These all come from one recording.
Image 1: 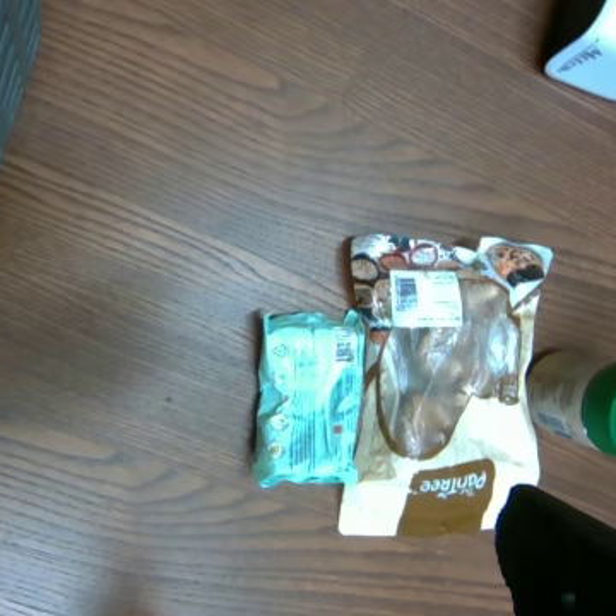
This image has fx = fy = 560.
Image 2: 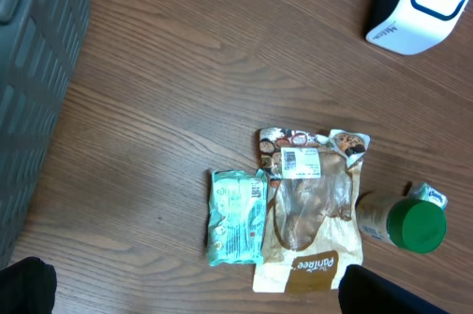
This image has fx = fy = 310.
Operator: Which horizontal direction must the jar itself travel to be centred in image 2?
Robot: left
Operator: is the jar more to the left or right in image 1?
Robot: right
